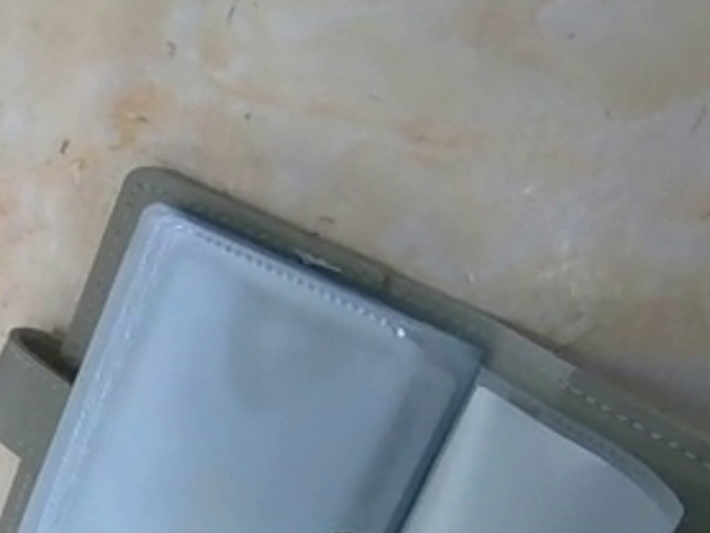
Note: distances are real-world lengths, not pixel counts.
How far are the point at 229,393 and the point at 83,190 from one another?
6.2 centimetres

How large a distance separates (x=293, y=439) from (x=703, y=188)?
0.078 metres

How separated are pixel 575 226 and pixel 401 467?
0.050 meters

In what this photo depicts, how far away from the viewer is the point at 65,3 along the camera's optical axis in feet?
0.788

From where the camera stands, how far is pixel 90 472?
0.705ft

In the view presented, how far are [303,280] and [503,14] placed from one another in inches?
2.24

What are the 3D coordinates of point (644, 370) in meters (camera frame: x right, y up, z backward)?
(0.046, -0.018, -0.199)

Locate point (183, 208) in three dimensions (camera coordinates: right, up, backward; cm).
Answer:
(-3.3, 1.1, -21.3)

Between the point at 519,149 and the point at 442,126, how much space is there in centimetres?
1.4

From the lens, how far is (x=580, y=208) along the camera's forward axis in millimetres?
204

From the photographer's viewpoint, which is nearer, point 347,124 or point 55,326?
point 347,124

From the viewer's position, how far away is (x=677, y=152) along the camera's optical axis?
200 mm

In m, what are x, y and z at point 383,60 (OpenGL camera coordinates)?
(0.004, 0.037, -0.216)

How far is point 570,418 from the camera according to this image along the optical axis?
0.193 metres

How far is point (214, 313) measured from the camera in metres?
0.207

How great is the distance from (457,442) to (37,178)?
11.1 centimetres

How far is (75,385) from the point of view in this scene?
8.58 inches

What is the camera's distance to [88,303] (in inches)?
9.08

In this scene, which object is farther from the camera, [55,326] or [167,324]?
[55,326]

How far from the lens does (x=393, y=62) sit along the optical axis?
0.216 meters

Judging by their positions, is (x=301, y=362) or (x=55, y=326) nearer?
(x=301, y=362)
